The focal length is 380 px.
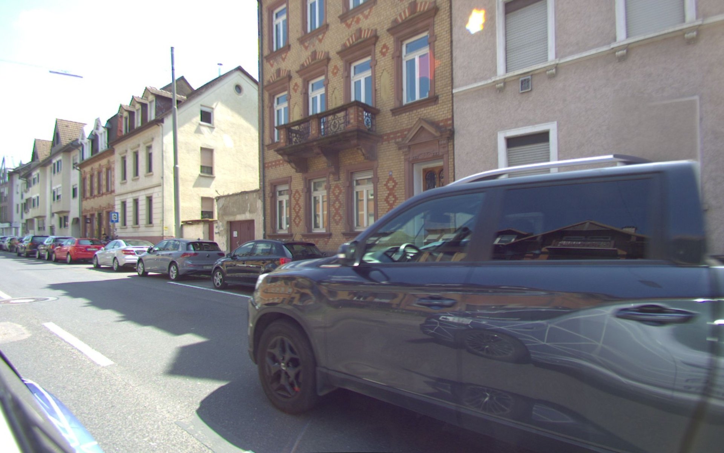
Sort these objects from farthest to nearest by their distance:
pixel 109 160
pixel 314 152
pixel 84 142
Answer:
pixel 84 142, pixel 109 160, pixel 314 152

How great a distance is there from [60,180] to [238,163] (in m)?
23.9

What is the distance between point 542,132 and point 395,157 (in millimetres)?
4144

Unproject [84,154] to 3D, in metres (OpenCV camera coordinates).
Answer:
(-24.46, -6.13, 33.84)

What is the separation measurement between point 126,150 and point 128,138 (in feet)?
4.92

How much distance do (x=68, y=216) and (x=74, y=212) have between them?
1.95 meters

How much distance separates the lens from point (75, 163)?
36766 mm

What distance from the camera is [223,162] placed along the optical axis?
2611cm

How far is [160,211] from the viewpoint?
2323cm

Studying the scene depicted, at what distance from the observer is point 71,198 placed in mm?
37427

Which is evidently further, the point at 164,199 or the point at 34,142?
the point at 34,142

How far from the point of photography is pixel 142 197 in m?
25.0

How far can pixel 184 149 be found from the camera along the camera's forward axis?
2406 cm

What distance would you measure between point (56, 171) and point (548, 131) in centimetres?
4684

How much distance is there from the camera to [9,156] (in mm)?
58929

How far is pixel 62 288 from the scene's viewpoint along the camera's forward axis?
432 inches

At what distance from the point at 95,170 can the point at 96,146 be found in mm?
2048

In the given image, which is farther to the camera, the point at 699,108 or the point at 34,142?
the point at 34,142

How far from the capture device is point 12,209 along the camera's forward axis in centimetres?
5727

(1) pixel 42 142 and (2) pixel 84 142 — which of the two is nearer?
(2) pixel 84 142

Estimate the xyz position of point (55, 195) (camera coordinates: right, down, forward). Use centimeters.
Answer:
(-3218, -309, 4018)

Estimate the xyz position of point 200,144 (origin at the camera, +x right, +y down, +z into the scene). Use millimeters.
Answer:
(-10343, -5156, 24858)

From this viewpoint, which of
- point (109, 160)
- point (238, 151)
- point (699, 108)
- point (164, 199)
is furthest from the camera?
point (109, 160)
